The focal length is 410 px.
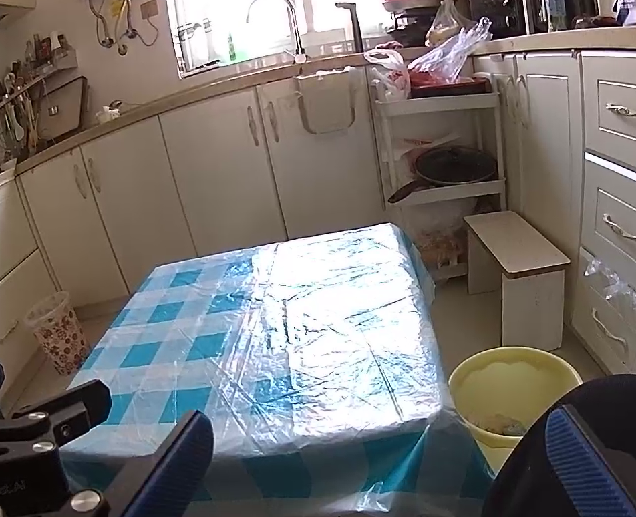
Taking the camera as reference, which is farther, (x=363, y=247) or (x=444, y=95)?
(x=444, y=95)

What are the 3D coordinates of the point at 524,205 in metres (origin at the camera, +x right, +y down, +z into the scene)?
(0.589, -0.166, 1.079)

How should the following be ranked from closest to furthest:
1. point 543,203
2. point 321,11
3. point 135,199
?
point 543,203 < point 135,199 < point 321,11

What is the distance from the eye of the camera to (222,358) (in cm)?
48.1

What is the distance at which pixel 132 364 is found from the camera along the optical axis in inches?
20.07

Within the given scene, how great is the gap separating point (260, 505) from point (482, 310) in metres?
0.974

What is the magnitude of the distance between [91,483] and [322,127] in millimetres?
1132

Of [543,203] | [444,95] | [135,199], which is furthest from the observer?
[135,199]

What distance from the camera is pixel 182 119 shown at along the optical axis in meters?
1.339

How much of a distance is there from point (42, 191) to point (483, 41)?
5.596 ft

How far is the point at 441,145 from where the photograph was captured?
130.5cm

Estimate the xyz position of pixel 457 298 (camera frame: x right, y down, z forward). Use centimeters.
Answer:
(43.2, 12.1, 122.4)

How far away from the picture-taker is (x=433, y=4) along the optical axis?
1314 mm

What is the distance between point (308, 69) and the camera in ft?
4.103

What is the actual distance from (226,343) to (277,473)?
8.44 inches

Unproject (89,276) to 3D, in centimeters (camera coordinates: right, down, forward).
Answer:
(-99.8, 5.1, 158.4)

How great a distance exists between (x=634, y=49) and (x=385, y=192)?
1015 millimetres

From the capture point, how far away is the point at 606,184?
2.105 ft

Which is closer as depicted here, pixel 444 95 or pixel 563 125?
pixel 563 125

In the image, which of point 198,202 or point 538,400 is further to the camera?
point 198,202

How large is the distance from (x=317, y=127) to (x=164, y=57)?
1051 millimetres

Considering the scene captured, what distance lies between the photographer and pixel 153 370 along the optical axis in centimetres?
48.8

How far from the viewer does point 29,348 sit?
4.395 feet
